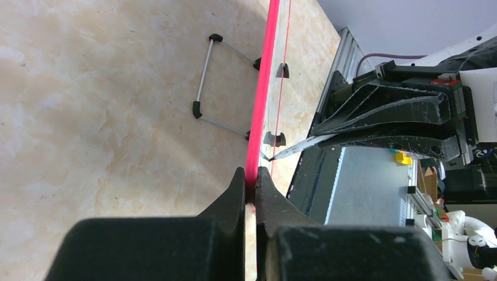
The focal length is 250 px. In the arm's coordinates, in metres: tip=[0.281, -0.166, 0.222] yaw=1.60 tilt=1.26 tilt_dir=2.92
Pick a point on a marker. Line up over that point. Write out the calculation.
Marker: at (311, 140)
Where the gripper would land: (145, 197)
Gap right in the image ≈ 0.119 m
Gap up in the image ≈ 0.057 m
Image right, in the arm's axes = (cos(yaw), sin(yaw)) = (cos(1.60), sin(1.60)) = (-0.029, 1.000)
Image up, in the arm's axes = (-sin(yaw), cos(yaw)) = (-1.000, -0.029)
Move = gap right × image right + gap up × image up = 0.119 × (-0.029, 1.000) + 0.057 × (-1.000, -0.029) = (-0.060, 0.117) m
Goal = tip + move = (0.281, -0.166) + (-0.060, 0.117) = (0.221, -0.049) m
Distance to move = √((-0.060)² + 0.117²) = 0.131 m
Lined up already (within 0.02 m)? 0.131 ≥ 0.02, so no
